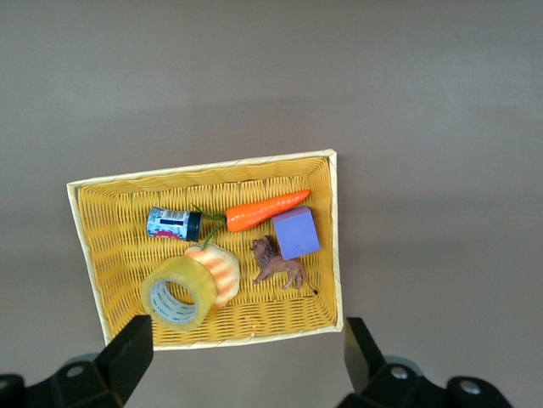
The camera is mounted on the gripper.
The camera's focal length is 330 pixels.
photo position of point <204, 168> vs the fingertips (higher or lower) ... Higher.
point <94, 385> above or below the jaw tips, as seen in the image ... Below.
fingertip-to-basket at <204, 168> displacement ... Left: 0.083 m, up: 0.076 m and forward: 0.313 m.
